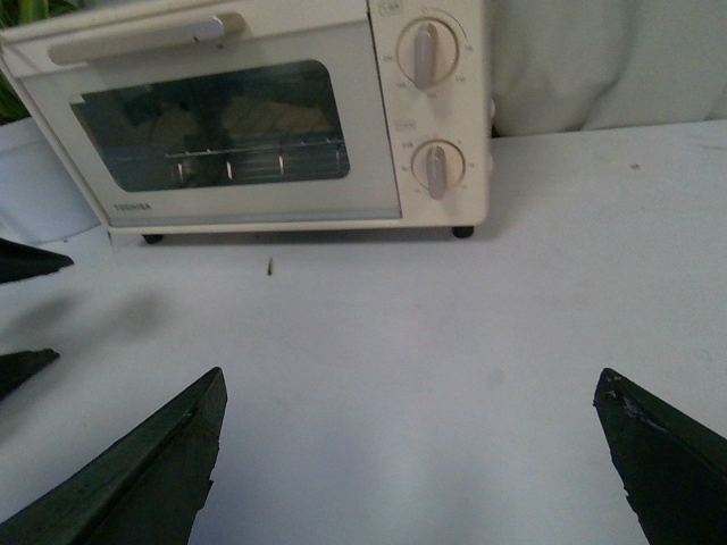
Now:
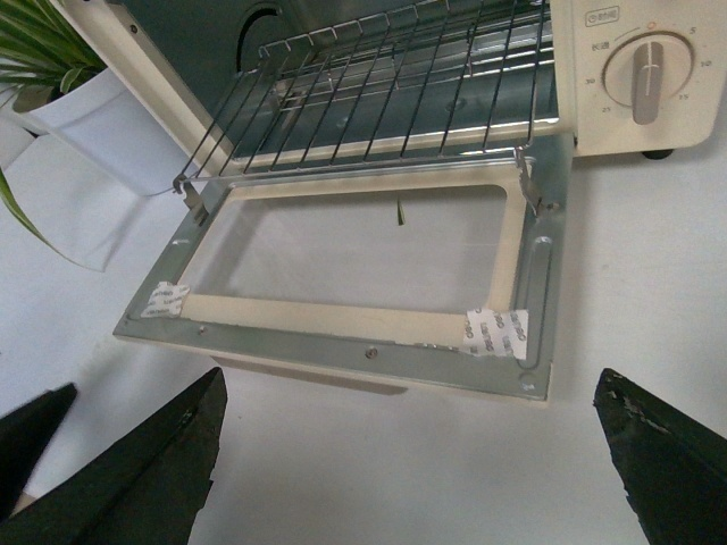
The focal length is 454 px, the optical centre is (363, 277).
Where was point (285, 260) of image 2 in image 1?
[163, 298]
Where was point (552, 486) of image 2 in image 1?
[355, 459]
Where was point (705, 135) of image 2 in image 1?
[483, 216]
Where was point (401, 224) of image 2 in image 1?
[270, 274]
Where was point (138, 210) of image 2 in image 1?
hidden
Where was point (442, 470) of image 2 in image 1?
[268, 455]
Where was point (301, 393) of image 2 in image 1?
[153, 402]
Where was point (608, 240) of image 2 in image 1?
[422, 288]
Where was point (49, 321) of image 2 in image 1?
out of view
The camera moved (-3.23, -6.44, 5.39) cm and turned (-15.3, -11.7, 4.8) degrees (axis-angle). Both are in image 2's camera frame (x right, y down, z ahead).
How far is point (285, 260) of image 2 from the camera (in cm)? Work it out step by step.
Match in image 1: (163, 298)
Lens distortion: small
With the camera's turn undone = (163, 298) rotated by (15.3, 11.7, -4.8) degrees = (261, 190)
Parallax in y = 190 - 260 = -70 px
Pixels from centre = 190 - 277 = -87 px
Depth = (focal length * move down - pixels from centre * move ahead) / parallax = (454 * (-6.44) - (-87) * 5.39) / (-70) = (-2923.76 - (-468.93)) / (-70) = -2454.83 / (-70) = 35.1 cm
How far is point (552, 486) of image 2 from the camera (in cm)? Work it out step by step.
Match in image 1: (355, 459)
Lens distortion: small
With the camera's turn undone = (355, 459) rotated by (15.3, 11.7, -4.8) degrees = (456, 327)
Parallax in y = 327 - 486 = -159 px
Pixels from centre = 327 - 277 = 50 px
Depth = (focal length * move down - pixels from centre * move ahead) / parallax = (454 * (-6.44) - 50 * 5.39) / (-159) = (-2923.76 - 269.5) / (-159) = -3193.26 / (-159) = 20.1 cm
